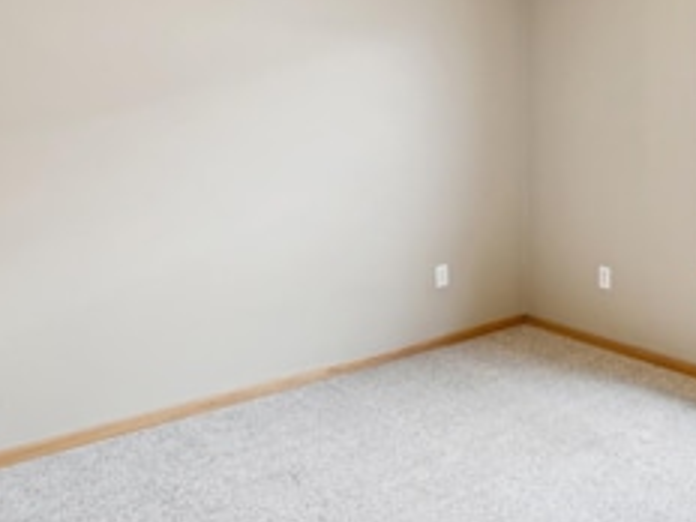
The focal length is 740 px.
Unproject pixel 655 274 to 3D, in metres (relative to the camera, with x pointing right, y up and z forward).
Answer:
(1.53, -0.08, 3.50)

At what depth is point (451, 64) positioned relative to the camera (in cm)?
394

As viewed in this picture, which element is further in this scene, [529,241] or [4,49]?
[529,241]

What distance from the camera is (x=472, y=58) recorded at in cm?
400

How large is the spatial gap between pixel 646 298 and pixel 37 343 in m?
2.56

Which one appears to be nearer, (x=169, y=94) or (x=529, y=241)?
(x=169, y=94)

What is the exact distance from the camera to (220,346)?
3.57 metres

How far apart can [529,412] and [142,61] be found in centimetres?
212

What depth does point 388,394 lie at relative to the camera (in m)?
3.55

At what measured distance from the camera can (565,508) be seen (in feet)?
7.92

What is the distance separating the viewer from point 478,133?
161 inches

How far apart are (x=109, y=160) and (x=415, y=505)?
5.76 feet

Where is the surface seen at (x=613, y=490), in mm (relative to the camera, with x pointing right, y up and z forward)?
(896, -760, 2483)

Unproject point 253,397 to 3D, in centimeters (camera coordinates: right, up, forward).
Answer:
(-34, -56, 364)

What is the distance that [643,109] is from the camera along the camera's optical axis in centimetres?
342

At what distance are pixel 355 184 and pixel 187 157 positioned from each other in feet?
2.59

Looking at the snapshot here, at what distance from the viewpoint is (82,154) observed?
3.20m

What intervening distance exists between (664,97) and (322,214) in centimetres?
174

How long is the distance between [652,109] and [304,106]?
167cm

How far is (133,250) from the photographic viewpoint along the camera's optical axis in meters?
3.34
